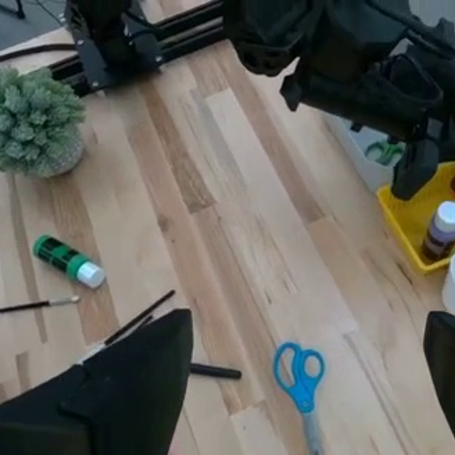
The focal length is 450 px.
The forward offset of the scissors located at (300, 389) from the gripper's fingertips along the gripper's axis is 31 cm.
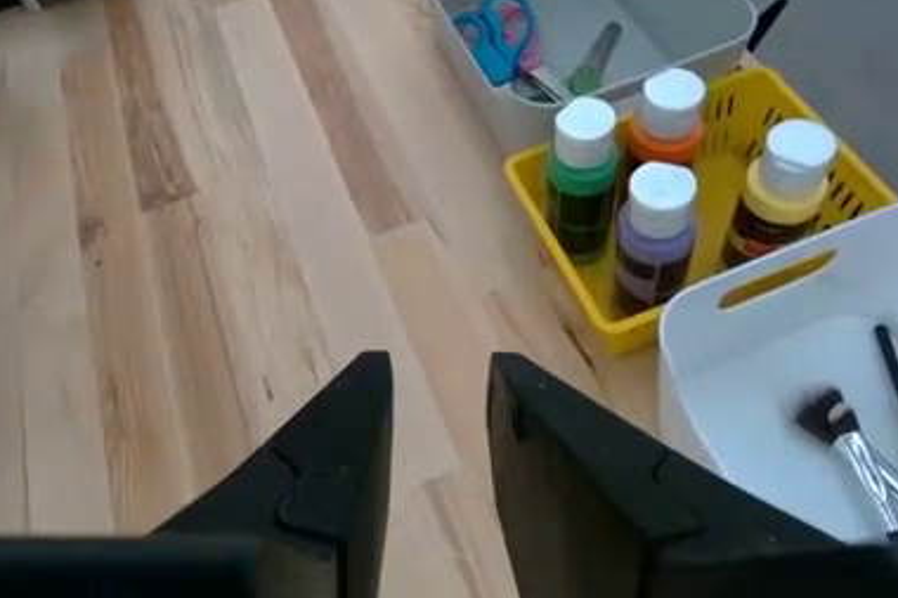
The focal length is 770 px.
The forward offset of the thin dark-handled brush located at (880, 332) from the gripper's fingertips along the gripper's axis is 23 cm.
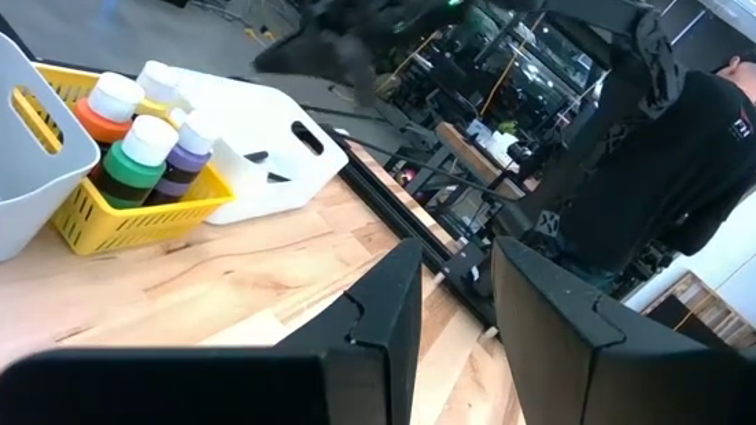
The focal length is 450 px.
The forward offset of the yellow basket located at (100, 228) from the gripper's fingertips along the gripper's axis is 16 cm.
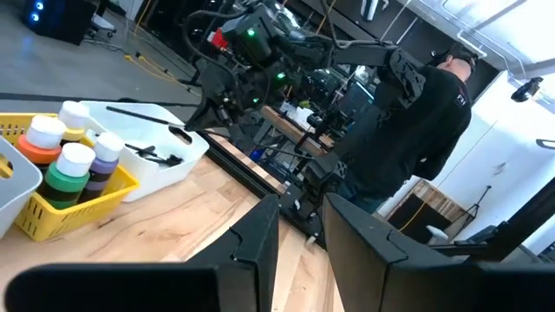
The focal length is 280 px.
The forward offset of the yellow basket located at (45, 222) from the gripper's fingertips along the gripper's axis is 13 cm.
